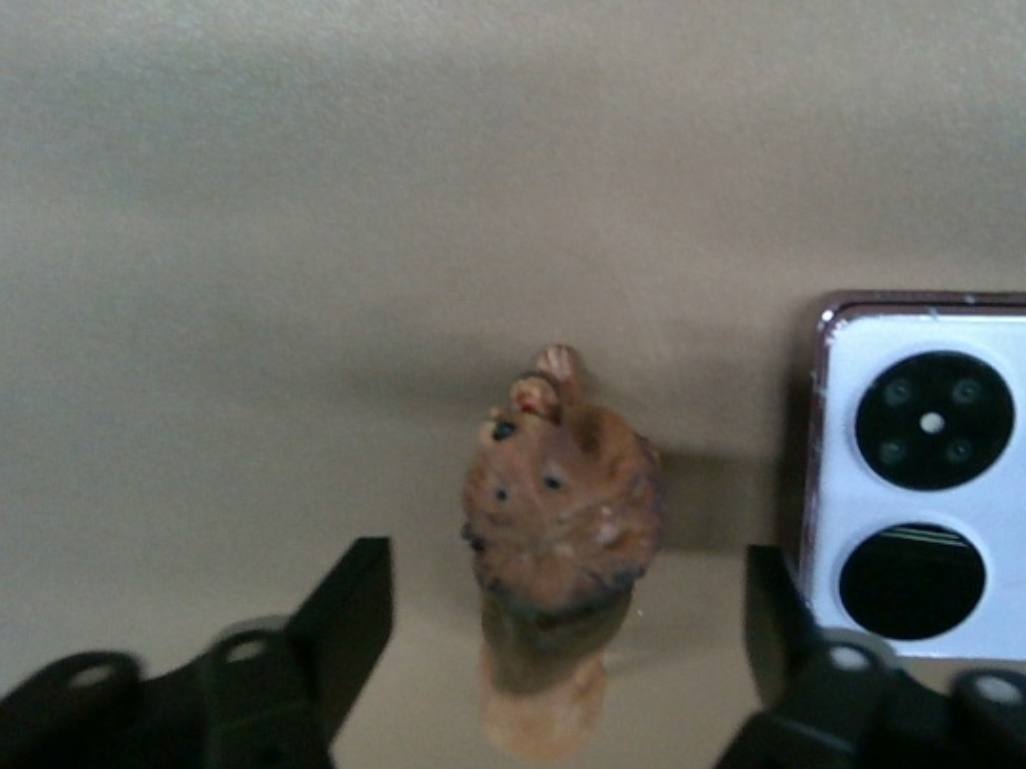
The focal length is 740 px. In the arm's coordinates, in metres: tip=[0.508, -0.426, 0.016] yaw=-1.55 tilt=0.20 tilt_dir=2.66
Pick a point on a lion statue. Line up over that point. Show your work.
Lion statue: at (556, 524)
Going straight down, the gripper lands at: (568, 599)
Offset right in the picture ≈ 0.007 m
Offset up in the picture ≈ 0.046 m
Picture right, in the arm's axes = (cos(yaw), sin(yaw)) = (cos(-1.55), sin(-1.55)) = (0.021, -1.000)
Picture up, in the arm's axes = (-sin(yaw), cos(yaw)) = (1.000, 0.021)
Move = offset right × picture right + offset up × picture up = 0.007 × (0.021, -1.000) + 0.046 × (1.000, 0.021) = (0.046, -0.006) m
Target = tip + move = (0.508, -0.426) + (0.046, -0.006) = (0.554, -0.432) m
Distance to move = √(0.046² + (-0.006)²) = 0.046 m
Lined up before the move (within 0.02 m)? 0.046 ≥ 0.02, so no
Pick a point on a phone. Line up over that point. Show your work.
Phone: at (990, 501)
Going straight down, the gripper lands at: (568, 599)
Offset right in the picture ≈ 0.089 m
Offset up in the picture ≈ 0.025 m
Picture right, in the arm's axes = (cos(yaw), sin(yaw)) = (cos(-1.55), sin(-1.55)) = (0.021, -1.000)
Picture up, in the arm's axes = (-sin(yaw), cos(yaw)) = (1.000, 0.021)
Move = offset right × picture right + offset up × picture up = 0.089 × (0.021, -1.000) + 0.025 × (1.000, 0.021) = (0.027, -0.088) m
Target = tip + move = (0.508, -0.426) + (0.027, -0.088) = (0.535, -0.514) m
Distance to move = √(0.027² + (-0.088)²) = 0.092 m
Lined up before the move (within 0.02 m)? 0.092 ≥ 0.02, so no
